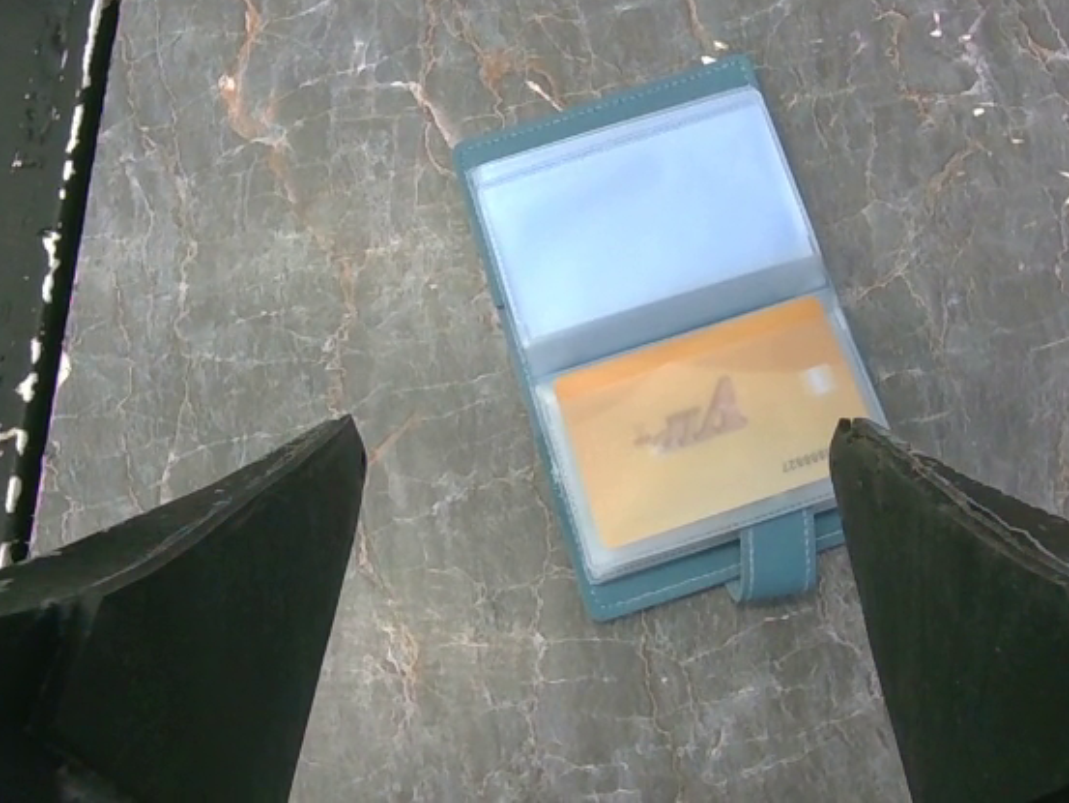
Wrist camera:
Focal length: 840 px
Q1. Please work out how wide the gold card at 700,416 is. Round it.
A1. 5 cm

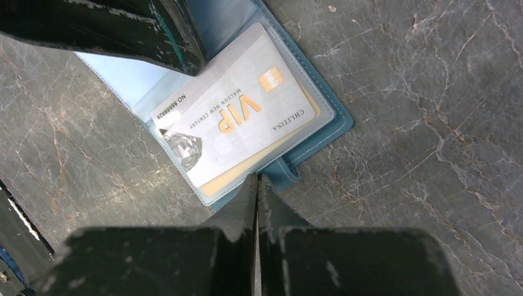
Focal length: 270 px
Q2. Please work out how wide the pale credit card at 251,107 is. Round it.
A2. 5 cm

